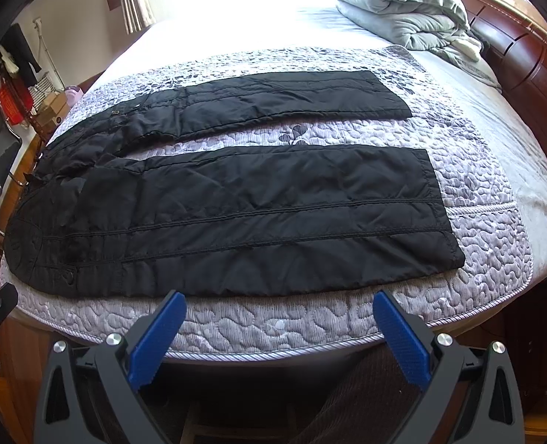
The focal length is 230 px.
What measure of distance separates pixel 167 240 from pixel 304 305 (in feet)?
0.566

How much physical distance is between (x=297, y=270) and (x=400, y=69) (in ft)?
2.293

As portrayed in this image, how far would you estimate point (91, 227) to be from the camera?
242 millimetres

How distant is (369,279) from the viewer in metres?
0.228

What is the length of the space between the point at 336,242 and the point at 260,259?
8.4cm

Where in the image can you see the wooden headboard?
[529, 61]

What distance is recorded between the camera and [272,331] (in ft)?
0.732

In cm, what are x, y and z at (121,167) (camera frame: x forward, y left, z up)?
(27.6, 22.6, 8.3)

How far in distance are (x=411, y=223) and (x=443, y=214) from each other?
2.65 inches

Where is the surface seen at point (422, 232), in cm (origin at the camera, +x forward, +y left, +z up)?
(24.4, -19.0, -1.2)

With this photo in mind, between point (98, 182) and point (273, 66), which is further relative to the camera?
point (273, 66)

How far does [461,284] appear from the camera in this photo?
22.9cm

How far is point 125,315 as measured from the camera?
22.7cm

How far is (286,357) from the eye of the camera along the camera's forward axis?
20.7 cm

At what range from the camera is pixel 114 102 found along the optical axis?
1.571ft

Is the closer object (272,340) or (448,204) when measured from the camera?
(272,340)

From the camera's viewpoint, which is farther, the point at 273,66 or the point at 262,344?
the point at 273,66

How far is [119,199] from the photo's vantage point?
26.3 cm
